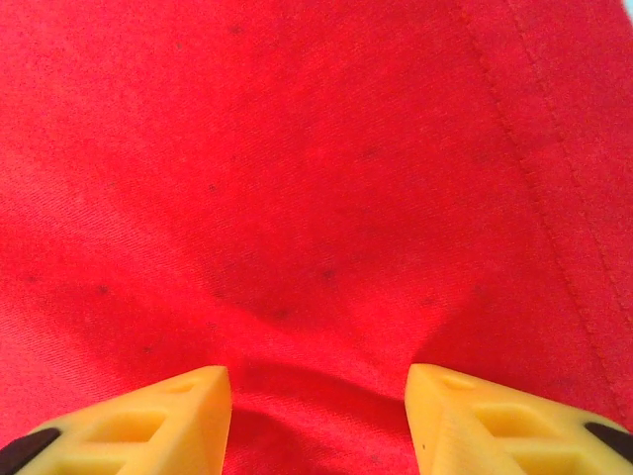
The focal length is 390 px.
Looking through the camera, the surface at 255,314 is about 9.6 cm away.
In camera coordinates, the surface at 531,427 has a depth of 6.7 cm.
The surface at 87,395 lies at roughly 10.6 cm from the camera.
The surface at 391,324 has a depth from the camera of 9.1 cm.
The range from the camera to the surface at 298,284 is 9.2 cm.
